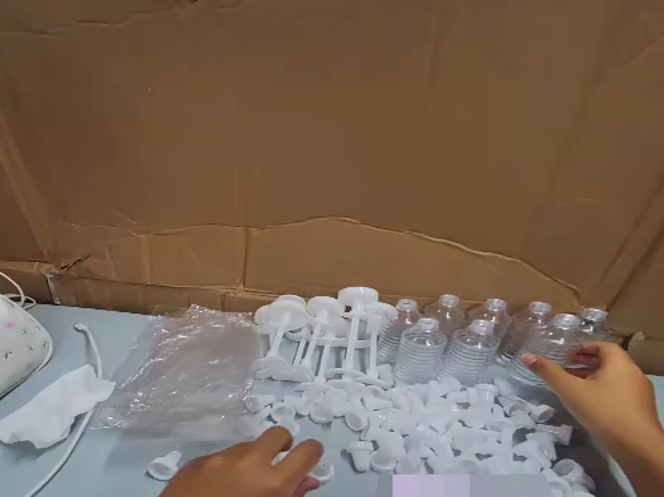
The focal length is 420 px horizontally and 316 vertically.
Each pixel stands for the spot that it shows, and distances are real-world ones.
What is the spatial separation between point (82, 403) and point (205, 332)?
0.17m

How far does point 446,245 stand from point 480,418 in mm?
238

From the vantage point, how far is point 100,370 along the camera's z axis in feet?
1.26

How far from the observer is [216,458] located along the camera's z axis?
224mm

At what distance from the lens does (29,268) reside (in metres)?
0.56

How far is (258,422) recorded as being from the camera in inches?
13.40

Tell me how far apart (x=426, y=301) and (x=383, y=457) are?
245 mm

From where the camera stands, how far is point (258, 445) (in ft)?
0.78

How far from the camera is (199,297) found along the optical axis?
543mm

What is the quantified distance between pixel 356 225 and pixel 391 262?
0.228 feet

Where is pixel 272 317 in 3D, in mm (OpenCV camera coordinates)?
(-71, 109, 485)

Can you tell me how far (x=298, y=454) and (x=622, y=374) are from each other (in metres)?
0.28

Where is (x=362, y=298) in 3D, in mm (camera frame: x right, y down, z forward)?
(34, 77, 487)

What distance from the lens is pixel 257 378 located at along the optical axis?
1.358ft

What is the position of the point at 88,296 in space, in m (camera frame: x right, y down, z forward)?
(-0.356, 0.090, 0.566)

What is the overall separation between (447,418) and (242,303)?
0.30 m

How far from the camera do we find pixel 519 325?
0.49 m

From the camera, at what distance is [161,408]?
0.33 meters
